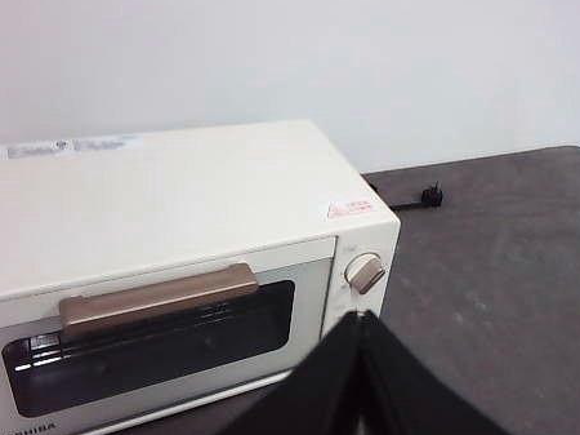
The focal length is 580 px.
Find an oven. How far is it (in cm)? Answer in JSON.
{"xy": [142, 271], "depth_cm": 42.0}
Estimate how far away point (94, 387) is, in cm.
48.1
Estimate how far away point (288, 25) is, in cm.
77.6
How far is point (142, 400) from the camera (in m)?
0.51
